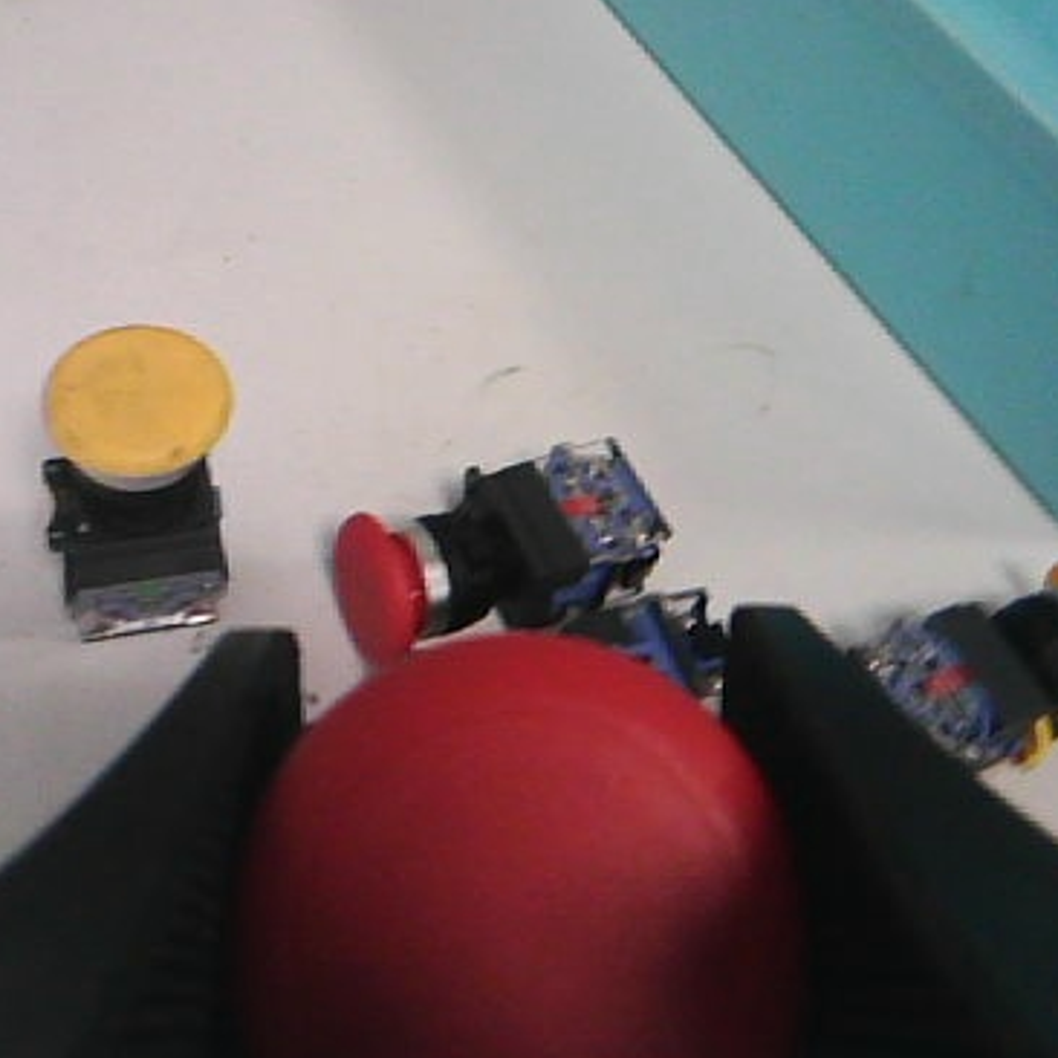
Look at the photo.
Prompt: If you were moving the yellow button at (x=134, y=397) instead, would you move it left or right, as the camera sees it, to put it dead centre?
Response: right

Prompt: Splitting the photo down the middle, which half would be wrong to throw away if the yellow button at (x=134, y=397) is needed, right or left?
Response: left

